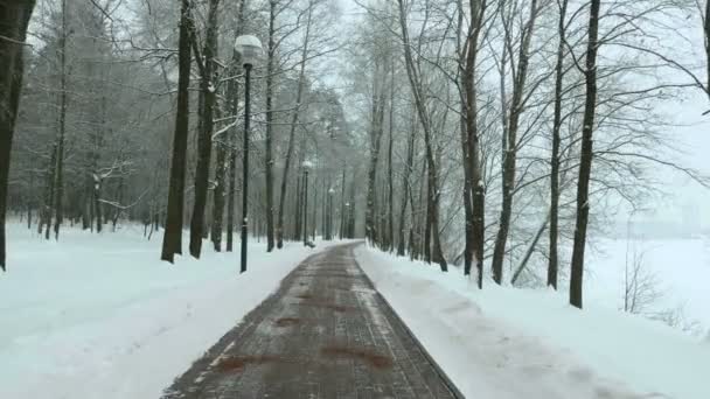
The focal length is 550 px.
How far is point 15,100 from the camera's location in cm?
1102

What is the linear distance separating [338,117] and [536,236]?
15917 millimetres

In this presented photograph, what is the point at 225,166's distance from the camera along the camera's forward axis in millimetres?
23172

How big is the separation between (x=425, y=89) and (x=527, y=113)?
397 cm

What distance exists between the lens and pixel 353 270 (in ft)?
70.4

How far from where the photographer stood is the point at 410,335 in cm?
812

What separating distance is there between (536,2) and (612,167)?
552 cm

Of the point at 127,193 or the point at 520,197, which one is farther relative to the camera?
the point at 127,193

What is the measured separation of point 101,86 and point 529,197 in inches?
981

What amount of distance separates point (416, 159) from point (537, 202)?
875 cm

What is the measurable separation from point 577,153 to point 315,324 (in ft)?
50.6

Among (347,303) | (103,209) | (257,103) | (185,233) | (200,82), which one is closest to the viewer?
(347,303)

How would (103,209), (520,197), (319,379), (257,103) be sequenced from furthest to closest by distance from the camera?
(103,209), (520,197), (257,103), (319,379)

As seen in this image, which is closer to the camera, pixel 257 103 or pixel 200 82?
pixel 200 82

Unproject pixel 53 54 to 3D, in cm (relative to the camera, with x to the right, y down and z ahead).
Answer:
(-1379, -664, 2497)

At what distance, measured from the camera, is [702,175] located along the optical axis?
511 inches

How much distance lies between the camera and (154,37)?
55.3 ft

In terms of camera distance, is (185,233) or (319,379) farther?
(185,233)

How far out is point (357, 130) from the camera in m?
39.6

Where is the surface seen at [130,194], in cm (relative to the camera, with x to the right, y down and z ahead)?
(-1956, -46, 4756)

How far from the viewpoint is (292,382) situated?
18.2 ft

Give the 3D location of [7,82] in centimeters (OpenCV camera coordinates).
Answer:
(-526, -178, 827)

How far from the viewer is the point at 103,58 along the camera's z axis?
2188cm
